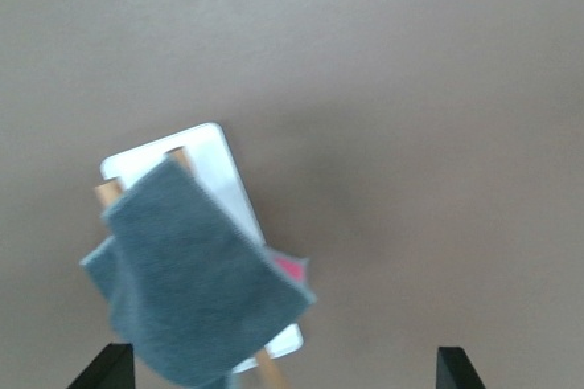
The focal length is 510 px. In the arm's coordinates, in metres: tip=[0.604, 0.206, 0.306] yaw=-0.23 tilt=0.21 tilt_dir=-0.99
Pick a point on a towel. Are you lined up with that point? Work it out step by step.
Towel: at (192, 283)
Spot straight below the gripper: (255, 151)
Gap right in the picture ≈ -0.049 m
Gap up in the picture ≈ -0.059 m
Picture right, in the arm's axes = (cos(yaw), sin(yaw)) = (cos(-0.23), sin(-0.23)) = (0.974, -0.228)
Picture up, in the arm's axes = (-sin(yaw), cos(yaw)) = (0.228, 0.974)
Move = gap right * picture right + gap up * picture up = -0.049 * (0.974, -0.228) + (-0.059) * (0.228, 0.974) = (-0.061, -0.046) m
New position = tip + move = (0.604, 0.206) + (-0.061, -0.046) = (0.543, 0.160) m
Length of the move = sqrt((-0.061)^2 + (-0.046)^2) = 0.076 m
Lined up (within 0.02 m)? 0.076 >= 0.02, so no
